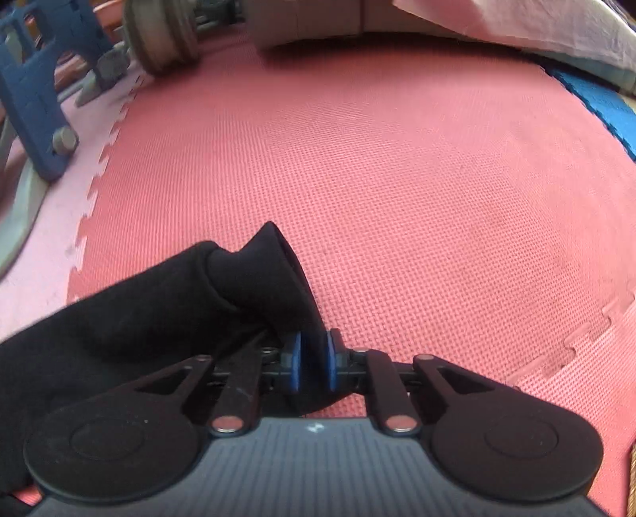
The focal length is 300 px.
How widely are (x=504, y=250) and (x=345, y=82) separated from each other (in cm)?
30.8

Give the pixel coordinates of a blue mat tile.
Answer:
[596,103]

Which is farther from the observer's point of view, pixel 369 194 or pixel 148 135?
pixel 148 135

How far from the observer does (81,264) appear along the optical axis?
247mm

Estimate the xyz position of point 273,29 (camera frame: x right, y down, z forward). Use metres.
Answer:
(-0.069, -0.375, 0.351)

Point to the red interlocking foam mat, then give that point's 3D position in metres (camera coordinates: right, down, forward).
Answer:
(397, 179), at (0.075, -0.085, 0.264)

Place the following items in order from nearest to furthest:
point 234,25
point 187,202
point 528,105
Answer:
1. point 187,202
2. point 528,105
3. point 234,25

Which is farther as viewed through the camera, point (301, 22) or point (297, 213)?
point (301, 22)

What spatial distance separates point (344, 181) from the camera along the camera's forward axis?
266 millimetres

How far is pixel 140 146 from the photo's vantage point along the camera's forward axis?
1.094 feet

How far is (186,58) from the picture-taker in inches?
16.83

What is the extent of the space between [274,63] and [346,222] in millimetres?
364

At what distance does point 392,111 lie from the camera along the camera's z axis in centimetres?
31.9

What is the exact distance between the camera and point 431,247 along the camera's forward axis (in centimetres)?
22.8

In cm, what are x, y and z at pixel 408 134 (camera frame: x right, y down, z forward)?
(10.0, -15.0, 29.7)

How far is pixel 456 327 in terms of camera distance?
19.6 centimetres

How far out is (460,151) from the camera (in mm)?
282

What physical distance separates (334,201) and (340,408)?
0.17 m

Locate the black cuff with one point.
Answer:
(258, 278)

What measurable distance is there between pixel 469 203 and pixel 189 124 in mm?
354
